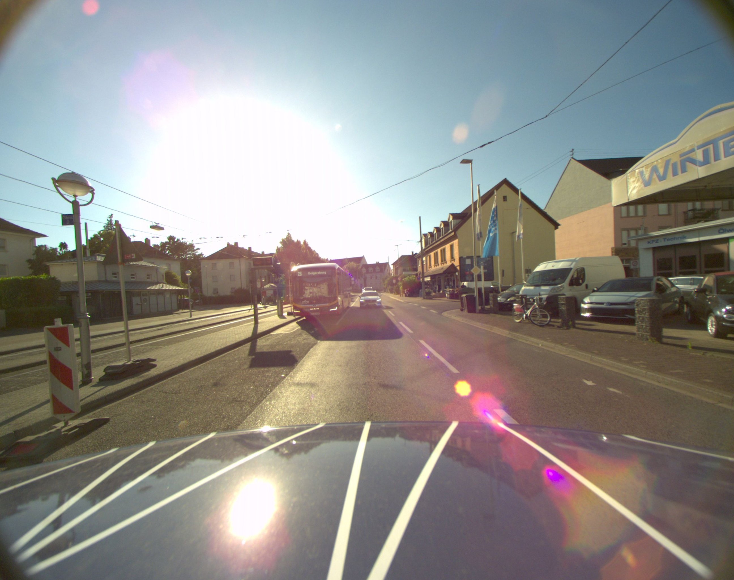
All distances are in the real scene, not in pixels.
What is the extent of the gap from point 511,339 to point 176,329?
1673cm

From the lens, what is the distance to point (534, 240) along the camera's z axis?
29.0 m

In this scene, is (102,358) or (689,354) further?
(102,358)

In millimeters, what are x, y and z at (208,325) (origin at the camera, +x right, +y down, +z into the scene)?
(-8904, 1830, 14333)

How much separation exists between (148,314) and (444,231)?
35194 mm

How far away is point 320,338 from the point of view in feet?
30.8

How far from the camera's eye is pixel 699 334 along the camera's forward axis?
6.76 metres

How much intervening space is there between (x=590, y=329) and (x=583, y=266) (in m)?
3.76

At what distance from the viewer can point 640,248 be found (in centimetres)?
1679

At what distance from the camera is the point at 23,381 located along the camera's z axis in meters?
5.88

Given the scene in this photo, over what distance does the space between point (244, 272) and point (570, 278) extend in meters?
60.8

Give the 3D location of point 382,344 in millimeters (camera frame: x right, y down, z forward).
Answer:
(450, 1585, 7967)

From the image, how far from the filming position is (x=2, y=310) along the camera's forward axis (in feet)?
61.4

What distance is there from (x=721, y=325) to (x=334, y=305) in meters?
12.8

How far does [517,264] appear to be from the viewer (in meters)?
29.1

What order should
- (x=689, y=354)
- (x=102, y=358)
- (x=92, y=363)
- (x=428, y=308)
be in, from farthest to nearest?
1. (x=428, y=308)
2. (x=102, y=358)
3. (x=92, y=363)
4. (x=689, y=354)

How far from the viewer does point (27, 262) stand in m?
30.8

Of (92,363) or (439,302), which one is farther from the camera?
(439,302)

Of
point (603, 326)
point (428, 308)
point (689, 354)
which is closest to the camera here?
point (689, 354)

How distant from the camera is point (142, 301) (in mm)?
26481

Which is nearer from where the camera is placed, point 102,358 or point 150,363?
point 150,363

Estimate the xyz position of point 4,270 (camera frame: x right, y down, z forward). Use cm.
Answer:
(-4110, -252, 2912)

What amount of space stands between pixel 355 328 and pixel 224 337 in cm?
513
